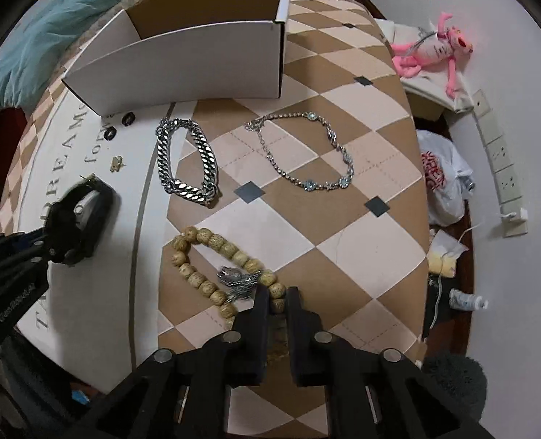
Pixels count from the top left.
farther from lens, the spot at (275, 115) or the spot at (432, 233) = spot at (432, 233)
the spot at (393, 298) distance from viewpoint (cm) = 12.3
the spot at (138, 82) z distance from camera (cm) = 12.6
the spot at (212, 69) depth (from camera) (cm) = 12.5
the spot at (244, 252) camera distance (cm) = 13.1
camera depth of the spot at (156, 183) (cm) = 14.3
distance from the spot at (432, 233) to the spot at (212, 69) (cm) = 68.3
